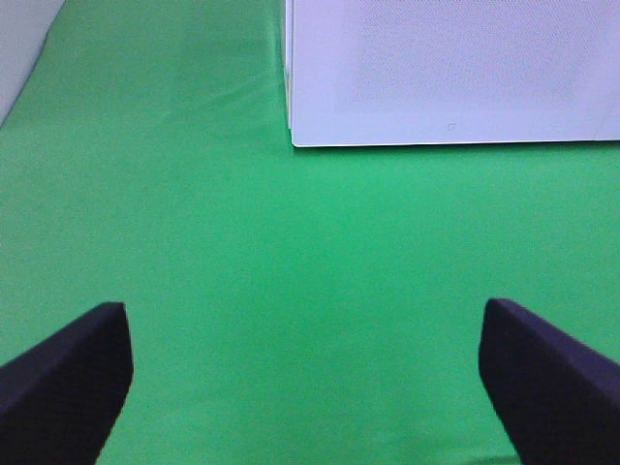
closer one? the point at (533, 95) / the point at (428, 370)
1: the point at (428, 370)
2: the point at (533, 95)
1: the point at (428, 370)
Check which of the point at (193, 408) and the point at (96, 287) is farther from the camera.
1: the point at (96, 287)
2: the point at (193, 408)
1: the point at (96, 287)
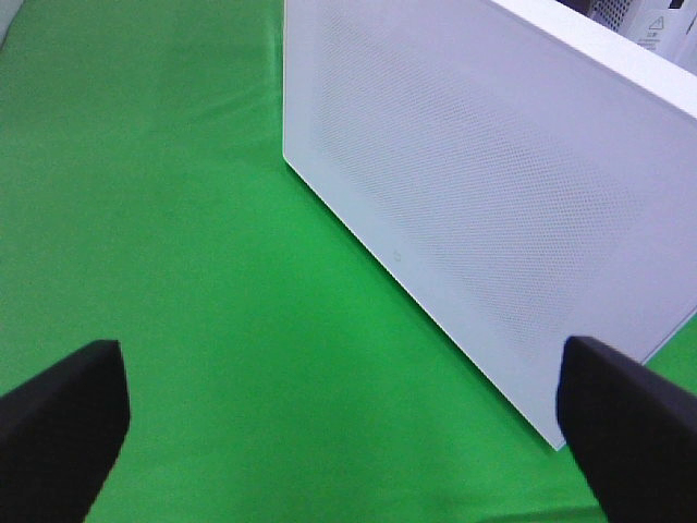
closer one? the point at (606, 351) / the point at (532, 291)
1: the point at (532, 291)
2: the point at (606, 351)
2: the point at (606, 351)
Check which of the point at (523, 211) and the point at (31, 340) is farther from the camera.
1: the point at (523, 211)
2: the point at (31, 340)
2: the point at (31, 340)
